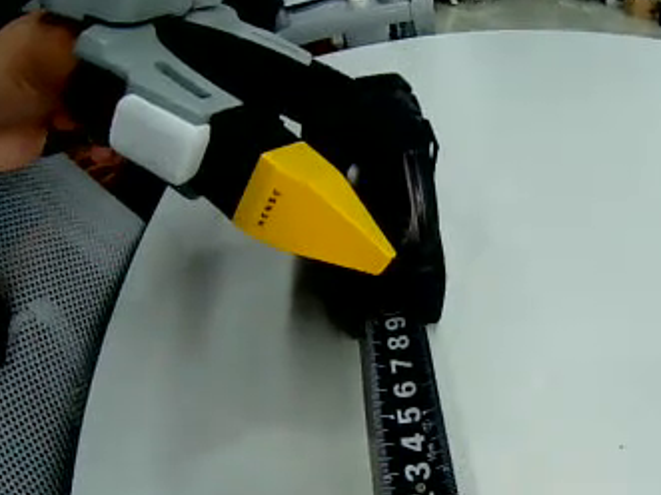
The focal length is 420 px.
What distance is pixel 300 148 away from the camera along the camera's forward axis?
131 millimetres

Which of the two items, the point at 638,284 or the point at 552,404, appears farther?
the point at 638,284

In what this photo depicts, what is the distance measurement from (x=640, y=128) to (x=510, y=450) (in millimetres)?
260

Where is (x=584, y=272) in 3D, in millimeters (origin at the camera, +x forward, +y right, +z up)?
(164, 111, -7)

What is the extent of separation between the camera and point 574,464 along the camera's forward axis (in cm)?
10.8

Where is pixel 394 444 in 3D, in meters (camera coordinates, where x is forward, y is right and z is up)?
(0.120, 0.019, -0.061)

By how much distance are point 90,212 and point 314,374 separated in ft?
0.688

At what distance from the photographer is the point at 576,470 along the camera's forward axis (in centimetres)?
10.7

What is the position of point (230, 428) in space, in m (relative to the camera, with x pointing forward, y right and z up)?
(0.156, -0.042, -0.069)

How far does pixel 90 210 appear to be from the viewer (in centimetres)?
26.7

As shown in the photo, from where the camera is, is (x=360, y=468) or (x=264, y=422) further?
(x=264, y=422)

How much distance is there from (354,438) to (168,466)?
0.081 m

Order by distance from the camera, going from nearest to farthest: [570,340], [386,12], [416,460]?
[416,460], [570,340], [386,12]

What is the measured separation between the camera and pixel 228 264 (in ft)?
0.753

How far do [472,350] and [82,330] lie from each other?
9.07 inches

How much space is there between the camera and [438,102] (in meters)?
0.311

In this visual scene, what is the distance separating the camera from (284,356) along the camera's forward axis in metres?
0.174

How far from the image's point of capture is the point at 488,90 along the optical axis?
31.4 cm

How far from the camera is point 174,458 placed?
15.2cm

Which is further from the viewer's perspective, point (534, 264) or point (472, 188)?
point (472, 188)

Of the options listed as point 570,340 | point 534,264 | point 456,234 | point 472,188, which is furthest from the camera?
point 472,188

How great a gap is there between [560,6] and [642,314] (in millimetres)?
4290

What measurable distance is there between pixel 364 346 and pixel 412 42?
1.342 feet
